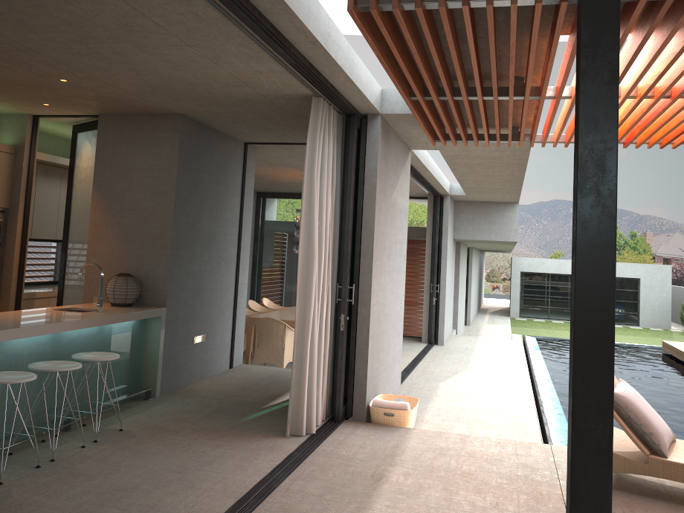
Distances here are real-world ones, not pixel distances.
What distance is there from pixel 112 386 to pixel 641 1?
18.1ft

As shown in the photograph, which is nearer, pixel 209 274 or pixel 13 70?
pixel 13 70

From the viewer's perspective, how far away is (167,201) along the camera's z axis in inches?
272

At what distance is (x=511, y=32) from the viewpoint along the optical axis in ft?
10.9

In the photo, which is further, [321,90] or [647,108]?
[321,90]

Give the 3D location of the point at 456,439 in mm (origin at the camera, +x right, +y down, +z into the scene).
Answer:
(1007, 1606, 5977)

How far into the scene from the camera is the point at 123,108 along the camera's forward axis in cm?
677

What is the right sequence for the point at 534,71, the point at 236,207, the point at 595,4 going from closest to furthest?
the point at 595,4, the point at 534,71, the point at 236,207

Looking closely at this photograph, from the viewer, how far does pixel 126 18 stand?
397 cm

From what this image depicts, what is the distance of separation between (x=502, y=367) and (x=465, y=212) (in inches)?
191

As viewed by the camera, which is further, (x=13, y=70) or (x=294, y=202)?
(x=294, y=202)

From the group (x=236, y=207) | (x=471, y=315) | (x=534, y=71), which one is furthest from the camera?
(x=471, y=315)

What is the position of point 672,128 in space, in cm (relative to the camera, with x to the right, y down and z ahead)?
(278, -108, 546)

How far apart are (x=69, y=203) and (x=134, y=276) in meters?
1.61

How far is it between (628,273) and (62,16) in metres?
29.4

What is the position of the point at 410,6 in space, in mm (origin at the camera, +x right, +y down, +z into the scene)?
(338, -1227, 3130)

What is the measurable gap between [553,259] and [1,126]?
87.3ft

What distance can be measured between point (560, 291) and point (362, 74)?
26.9 m

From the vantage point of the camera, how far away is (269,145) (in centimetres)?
875

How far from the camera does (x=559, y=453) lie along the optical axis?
5.72 metres

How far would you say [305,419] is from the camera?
18.9 ft

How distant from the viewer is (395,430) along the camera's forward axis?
6.16 meters

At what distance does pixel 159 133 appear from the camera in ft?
22.8
